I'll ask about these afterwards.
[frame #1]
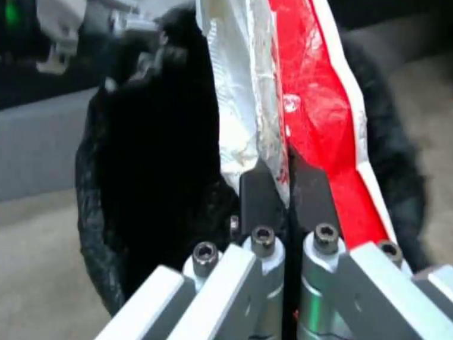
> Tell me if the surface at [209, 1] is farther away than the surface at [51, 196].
No
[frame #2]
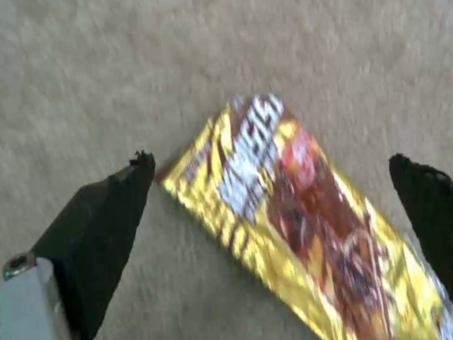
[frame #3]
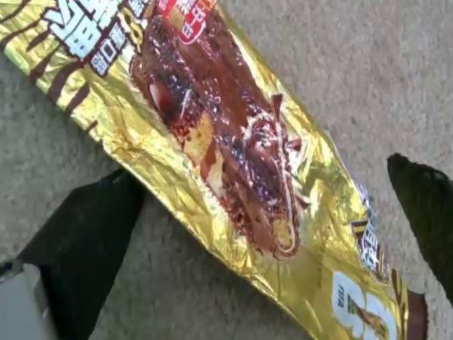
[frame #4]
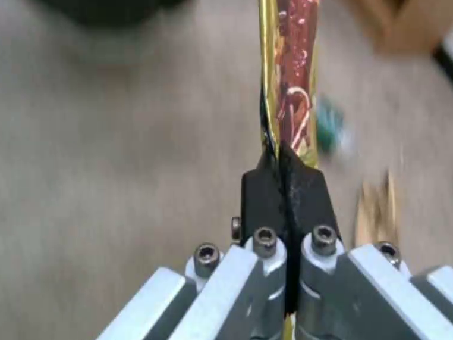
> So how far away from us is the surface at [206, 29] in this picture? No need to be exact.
Roughly 61 cm
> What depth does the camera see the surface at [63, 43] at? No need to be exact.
Roughly 47 cm
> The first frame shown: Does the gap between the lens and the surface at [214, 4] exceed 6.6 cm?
Yes
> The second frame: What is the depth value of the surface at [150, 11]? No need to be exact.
Roughly 17 cm
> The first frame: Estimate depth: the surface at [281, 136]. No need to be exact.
Roughly 12 cm
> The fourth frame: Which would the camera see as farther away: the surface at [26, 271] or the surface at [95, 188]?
The surface at [95, 188]
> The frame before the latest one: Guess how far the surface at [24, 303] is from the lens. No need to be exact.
Roughly 7 cm
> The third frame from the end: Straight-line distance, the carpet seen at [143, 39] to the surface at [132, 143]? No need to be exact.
Roughly 5 cm
